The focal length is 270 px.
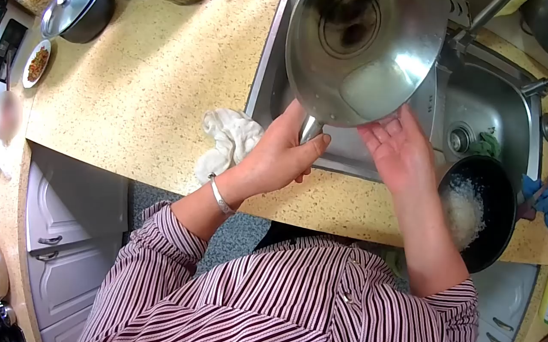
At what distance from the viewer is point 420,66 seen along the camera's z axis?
0.32 m

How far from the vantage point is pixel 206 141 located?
49.8cm

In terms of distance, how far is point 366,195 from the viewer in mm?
465

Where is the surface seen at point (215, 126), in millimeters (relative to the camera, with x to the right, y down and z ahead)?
(-109, -82, 475)

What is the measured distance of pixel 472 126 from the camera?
24.17 inches

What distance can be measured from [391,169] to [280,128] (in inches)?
6.57

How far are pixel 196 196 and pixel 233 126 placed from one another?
7.16 inches

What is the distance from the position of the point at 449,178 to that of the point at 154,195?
52.93 inches

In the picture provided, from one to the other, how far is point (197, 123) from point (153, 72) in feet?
0.59

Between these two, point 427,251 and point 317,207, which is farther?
point 317,207

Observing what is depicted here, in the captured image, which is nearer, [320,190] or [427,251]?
[427,251]

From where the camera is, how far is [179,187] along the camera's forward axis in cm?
49.8

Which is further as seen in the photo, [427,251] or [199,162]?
[199,162]

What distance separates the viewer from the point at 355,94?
1.162ft

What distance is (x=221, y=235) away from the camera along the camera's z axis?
49.40 inches

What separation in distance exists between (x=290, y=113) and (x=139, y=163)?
14.54 inches

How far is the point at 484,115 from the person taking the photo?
59.2cm

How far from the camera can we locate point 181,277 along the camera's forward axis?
1.038 feet

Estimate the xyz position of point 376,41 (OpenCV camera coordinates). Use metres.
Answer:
(0.145, -0.185, 0.324)

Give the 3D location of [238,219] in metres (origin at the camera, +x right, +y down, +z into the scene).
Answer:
(-0.172, 0.236, 1.262)

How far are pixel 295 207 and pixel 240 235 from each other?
33.53 inches
